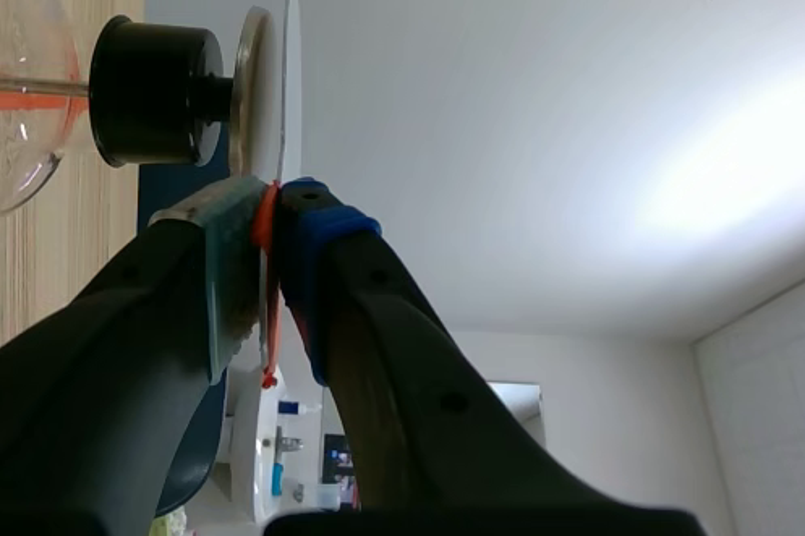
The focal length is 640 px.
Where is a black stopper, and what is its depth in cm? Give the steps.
Position in the image: (159, 89)
Edges: (89, 91), (230, 91)
Apparent size = 230 - 89 = 141 px
True size ~ 3.3 cm
Distance = focal length * true size / apparent size = 640 * 3.3 / 141 = 15.0 cm
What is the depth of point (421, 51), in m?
1.376
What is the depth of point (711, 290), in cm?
231.9
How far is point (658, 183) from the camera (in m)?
1.763
